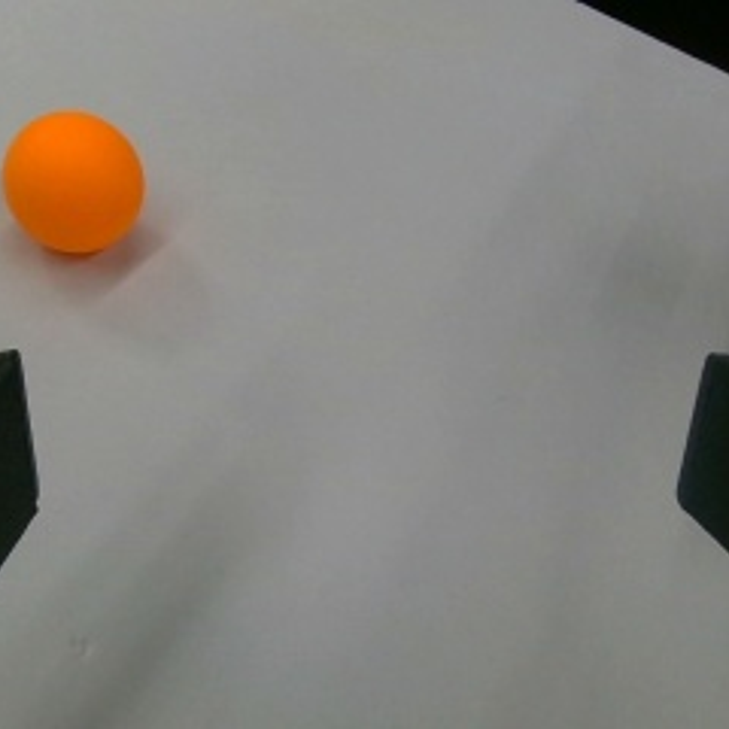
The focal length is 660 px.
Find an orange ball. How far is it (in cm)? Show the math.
Location: (74, 165)
Endpoints: (23, 131), (124, 232)
Size in the image = √((124 − 23)² + (232 − 131)²) = 143 px
Real size ≈ 3.8 cm
Depth = focal length × real size ÷ size in the image = 660 × 3.8 ÷ 143 = 17.5 cm
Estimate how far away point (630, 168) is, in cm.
28.4
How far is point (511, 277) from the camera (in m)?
0.24
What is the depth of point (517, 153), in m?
0.28
